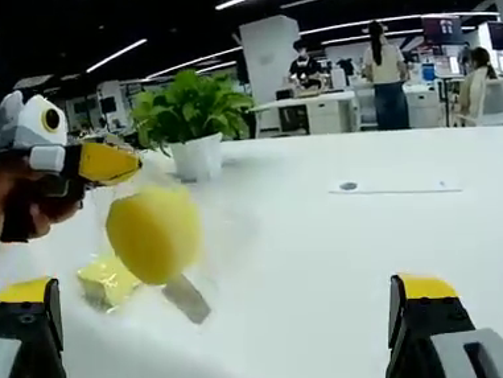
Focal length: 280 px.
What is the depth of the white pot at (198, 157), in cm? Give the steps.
Actual size ≈ 14.0 cm
Opposite edges: (176, 165), (221, 154)
Apparent size = √((221 - 176)² + (165 - 154)²) = 46 px
Distance from the camera = focal length × actual size / apparent size = 280 × 14.0 / 46 = 85.2 cm
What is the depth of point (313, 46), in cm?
571.9
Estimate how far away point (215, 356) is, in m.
0.227
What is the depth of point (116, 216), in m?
0.189
